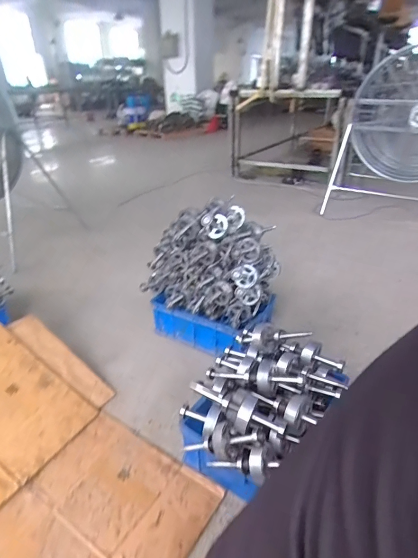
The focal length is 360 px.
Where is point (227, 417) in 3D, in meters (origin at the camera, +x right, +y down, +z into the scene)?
(0.040, 0.294, 0.760)

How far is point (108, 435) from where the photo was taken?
987 millimetres

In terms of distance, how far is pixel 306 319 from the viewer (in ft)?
4.704

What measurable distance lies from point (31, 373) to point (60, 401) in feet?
0.413

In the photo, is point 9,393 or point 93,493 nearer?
point 93,493

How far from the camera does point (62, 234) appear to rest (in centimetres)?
221.9

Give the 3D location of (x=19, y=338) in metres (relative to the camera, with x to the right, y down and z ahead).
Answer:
(-0.601, 0.187, 1.137)

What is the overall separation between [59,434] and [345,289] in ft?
4.412

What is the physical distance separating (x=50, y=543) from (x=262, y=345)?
62.7 centimetres

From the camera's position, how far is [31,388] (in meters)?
1.033

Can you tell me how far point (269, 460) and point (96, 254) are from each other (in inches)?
73.51

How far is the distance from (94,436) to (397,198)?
2.411 metres

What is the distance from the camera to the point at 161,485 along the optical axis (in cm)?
85.5

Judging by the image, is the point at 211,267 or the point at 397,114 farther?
the point at 397,114

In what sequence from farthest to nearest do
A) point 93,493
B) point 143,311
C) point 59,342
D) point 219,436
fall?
point 143,311
point 59,342
point 93,493
point 219,436

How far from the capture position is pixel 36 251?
2020 millimetres

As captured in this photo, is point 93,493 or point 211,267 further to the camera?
point 211,267

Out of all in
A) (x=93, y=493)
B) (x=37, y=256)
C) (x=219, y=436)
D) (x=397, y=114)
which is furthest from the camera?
(x=397, y=114)

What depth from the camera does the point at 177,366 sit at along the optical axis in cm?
124.9

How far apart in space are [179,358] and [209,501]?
51.7 centimetres

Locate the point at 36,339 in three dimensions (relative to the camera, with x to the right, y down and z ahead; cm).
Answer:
(-55.6, 19.5, 115.4)

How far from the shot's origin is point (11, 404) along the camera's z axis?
38.74 inches

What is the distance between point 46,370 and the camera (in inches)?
42.74
